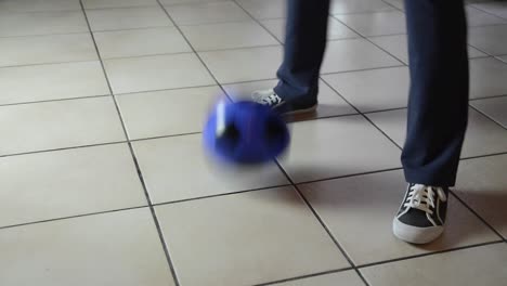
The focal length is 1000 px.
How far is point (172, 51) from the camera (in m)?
3.09
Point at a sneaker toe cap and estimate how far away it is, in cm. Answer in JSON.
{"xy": [415, 232], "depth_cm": 206.0}
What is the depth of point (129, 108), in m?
2.63
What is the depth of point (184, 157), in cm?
237.3
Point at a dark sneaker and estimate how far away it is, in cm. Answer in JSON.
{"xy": [283, 103], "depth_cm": 255.8}
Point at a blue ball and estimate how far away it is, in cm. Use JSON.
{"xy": [245, 133], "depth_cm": 216.4}
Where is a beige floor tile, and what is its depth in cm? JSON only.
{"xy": [378, 218], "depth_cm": 214.6}
